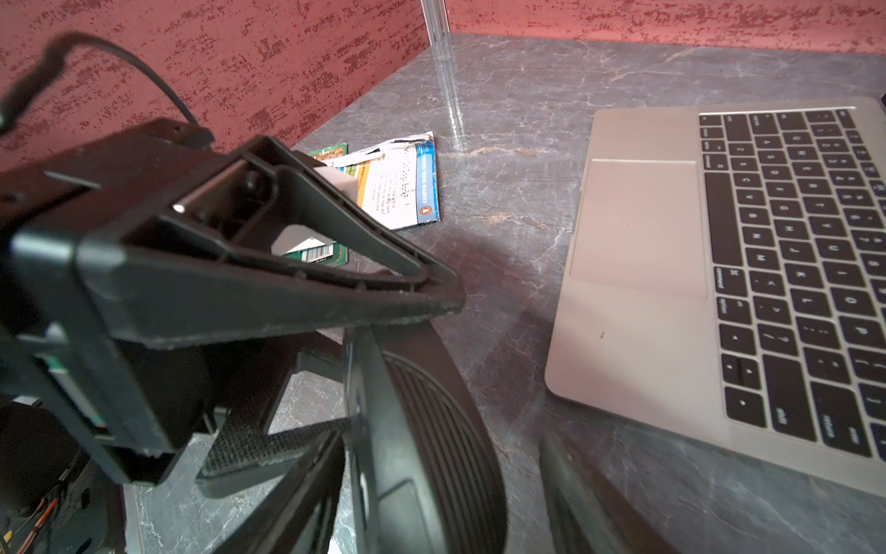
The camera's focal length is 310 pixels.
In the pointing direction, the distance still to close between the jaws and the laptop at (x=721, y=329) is nine centimetres.
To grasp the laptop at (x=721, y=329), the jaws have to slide right.
